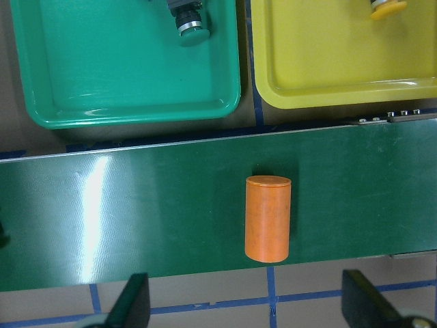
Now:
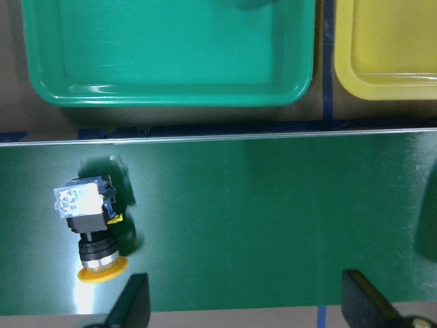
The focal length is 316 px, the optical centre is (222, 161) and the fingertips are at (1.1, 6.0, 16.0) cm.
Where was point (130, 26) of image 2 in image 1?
[101, 65]
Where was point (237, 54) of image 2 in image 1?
[185, 80]
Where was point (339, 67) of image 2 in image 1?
[259, 85]
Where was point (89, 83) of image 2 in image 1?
[72, 109]
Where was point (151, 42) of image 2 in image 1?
[118, 75]
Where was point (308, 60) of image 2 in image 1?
[236, 80]
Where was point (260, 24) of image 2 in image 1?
[200, 57]
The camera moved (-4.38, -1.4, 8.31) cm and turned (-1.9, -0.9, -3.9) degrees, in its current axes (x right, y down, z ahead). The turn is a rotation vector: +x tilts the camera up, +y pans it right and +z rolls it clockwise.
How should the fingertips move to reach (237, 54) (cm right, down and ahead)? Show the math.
In image 1: (185, 80)
Lens distortion: small
Without the rotation = (185, 80) rotated by (1.9, 0.9, 3.9) degrees = (196, 67)
Shift in x = 196 - 237 = -41 px
Pixels from centre = 196 - 222 = -26 px
Depth = (focal length × move right - pixels from centre × move ahead) / shift = (316 × (-4.38) - (-26) × 8.31) / (-41) = (-1384.08 - (-216.06)) / (-41) = -1168.02 / (-41) = 28.5 cm
Right of the camera = (x - centre x) × depth / focal length = (237 - 222) × 28.5 / 316 = 1.4 cm
Down from the camera = (y - centre y) × depth / focal length = (54 - 161) × 28.5 / 316 = -9.7 cm
Offset = (right, down, depth) - fingertips = (1.4, -9.7, 28.5) - (1.1, 6.0, 16.0) = (0.3, -15.7, 12.5) cm
Between the fingers? no
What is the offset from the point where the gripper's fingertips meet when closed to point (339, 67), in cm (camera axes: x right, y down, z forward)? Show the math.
In image 1: (259, 85)
Lens distortion: small
Without the rotation = (259, 85) rotated by (1.9, 0.9, 3.9) degrees = (270, 77)
Shift in x = 270 - 339 = -69 px
Pixels from centre = 270 - 222 = 48 px
Depth = (focal length × move right - pixels from centre × move ahead) / shift = (316 × (-4.38) - 48 × 8.31) / (-69) = (-1384.08 - 398.88) / (-69) = -1782.96 / (-69) = 25.8 cm
Right of the camera = (x - centre x) × depth / focal length = (339 - 222) × 25.8 / 316 = 9.6 cm
Down from the camera = (y - centre y) × depth / focal length = (67 - 161) × 25.8 / 316 = -7.7 cm
Offset = (right, down, depth) - fingertips = (9.6, -7.7, 25.8) - (1.1, 6.0, 16.0) = (8.5, -13.7, 9.8) cm
Between the fingers? no
